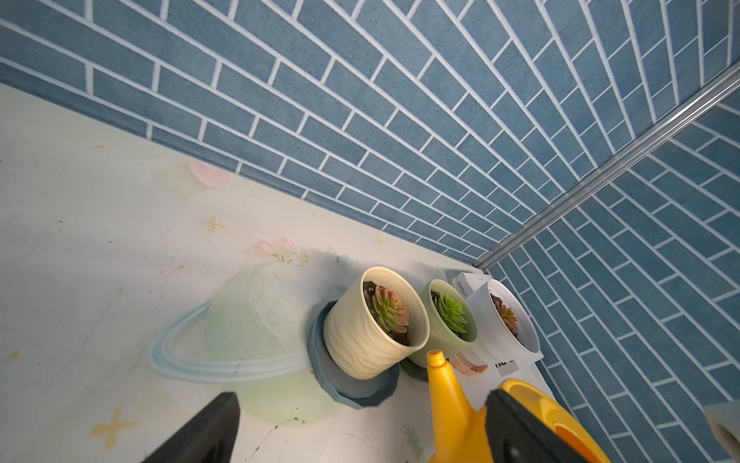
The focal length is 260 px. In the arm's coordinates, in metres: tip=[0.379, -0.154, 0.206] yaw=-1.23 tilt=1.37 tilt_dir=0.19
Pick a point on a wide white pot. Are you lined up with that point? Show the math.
Wide white pot: pixel (484, 320)
Going straight down, the gripper lands: below the image
Offset right in the image ≈ 0.310 m
Offset up in the image ≈ 0.202 m
Image right, in the arm's axes = (cos(yaw), sin(yaw)) = (cos(-1.23), sin(-1.23)) = (0.334, -0.942)
Image up, in the arm's axes = (-sin(yaw), cos(yaw)) = (0.942, 0.334)
Move = offset right × image right + offset up × image up = 0.310 × (0.334, -0.942) + 0.202 × (0.942, 0.334) = (0.294, -0.225) m
New position = tip + move = (0.379, -0.154) + (0.294, -0.225) = (0.673, -0.379) m
Length of the move = √(0.294² + (-0.225)²) = 0.370 m
Lined up (within 0.02 m)? 0.370 ≥ 0.02, so no
